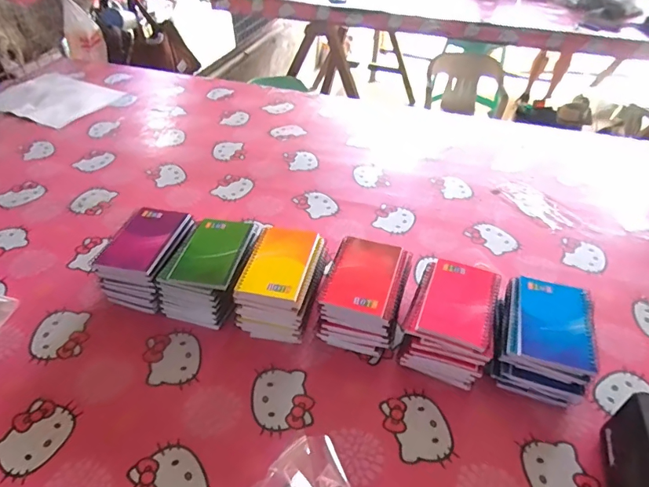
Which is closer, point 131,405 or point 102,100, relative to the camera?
point 131,405

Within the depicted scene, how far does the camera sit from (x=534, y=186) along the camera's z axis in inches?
35.01

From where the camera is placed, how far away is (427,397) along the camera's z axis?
543 mm

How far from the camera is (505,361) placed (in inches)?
20.77

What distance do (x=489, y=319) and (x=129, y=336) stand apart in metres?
0.470

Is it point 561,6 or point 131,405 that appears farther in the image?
point 561,6

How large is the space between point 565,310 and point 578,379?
0.085 m

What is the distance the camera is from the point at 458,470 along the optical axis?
1.575ft

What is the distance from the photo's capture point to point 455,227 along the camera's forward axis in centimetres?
79.0

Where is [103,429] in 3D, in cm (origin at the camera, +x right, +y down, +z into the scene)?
(-25.1, 21.2, 50.5)

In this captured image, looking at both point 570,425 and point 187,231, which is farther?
point 187,231

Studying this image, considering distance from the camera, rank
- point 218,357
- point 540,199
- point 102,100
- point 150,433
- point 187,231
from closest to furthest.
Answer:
1. point 150,433
2. point 218,357
3. point 187,231
4. point 540,199
5. point 102,100

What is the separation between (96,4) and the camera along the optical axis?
4.757ft

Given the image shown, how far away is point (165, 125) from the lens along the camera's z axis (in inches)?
41.09

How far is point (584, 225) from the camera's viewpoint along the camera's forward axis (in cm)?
80.2

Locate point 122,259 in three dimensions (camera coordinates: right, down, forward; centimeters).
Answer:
(-28.7, 2.3, 63.0)

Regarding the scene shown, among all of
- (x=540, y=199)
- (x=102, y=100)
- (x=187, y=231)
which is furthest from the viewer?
(x=102, y=100)

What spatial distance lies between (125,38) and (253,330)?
52.40 inches

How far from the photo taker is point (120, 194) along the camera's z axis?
85.2cm

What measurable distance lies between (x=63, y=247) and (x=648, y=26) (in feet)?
7.151

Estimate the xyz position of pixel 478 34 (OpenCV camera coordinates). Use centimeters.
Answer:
(61.2, -83.2, 176.4)

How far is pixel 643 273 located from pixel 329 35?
184.5cm

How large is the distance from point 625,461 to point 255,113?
981mm
